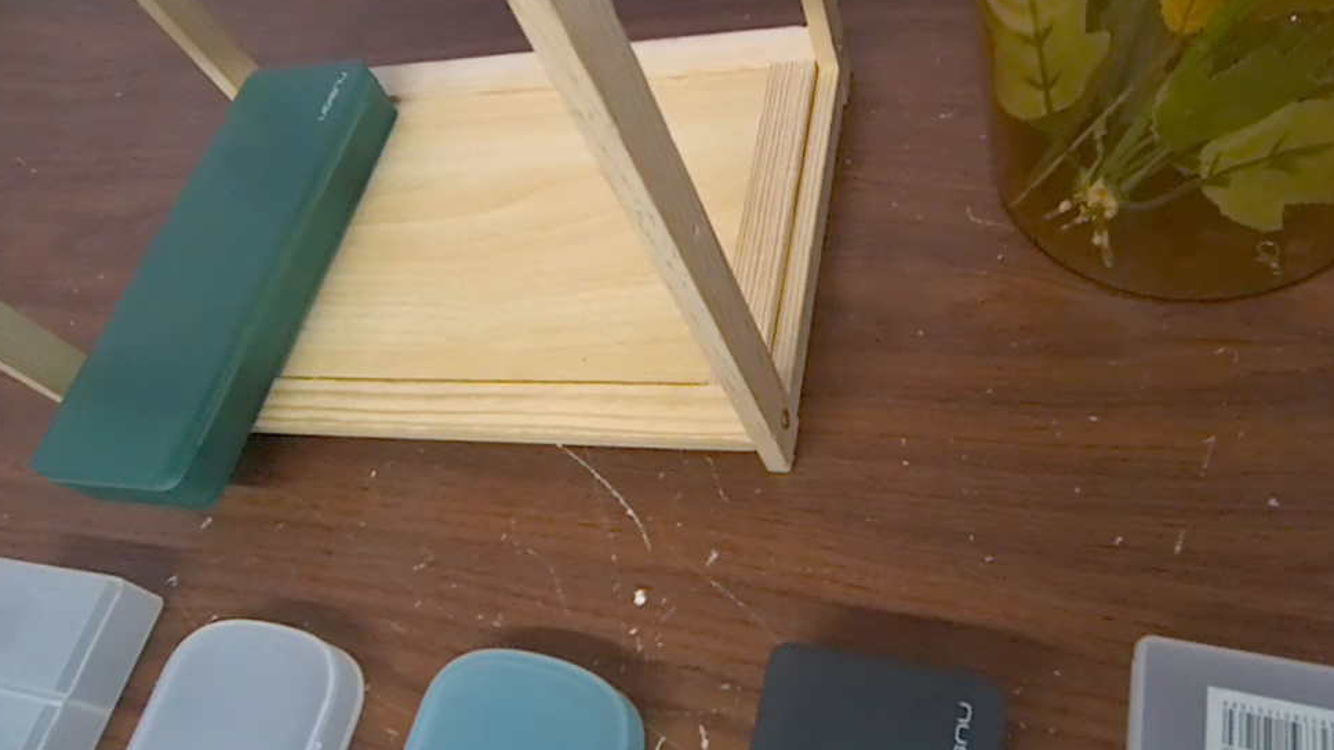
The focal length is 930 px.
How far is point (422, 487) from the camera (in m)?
0.372
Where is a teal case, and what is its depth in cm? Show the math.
Position in the image: (153, 421)
Edges: (117, 496), (339, 66)
Span in pixels = sqrt((339 - 117)^2 + (496 - 66)^2) = 484 px
Real span ≈ 20.8 cm
Depth = focal length * real span / span in pixels = 930 * 20.8 / 484 = 40.0 cm
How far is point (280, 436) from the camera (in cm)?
40.6
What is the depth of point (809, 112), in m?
0.389
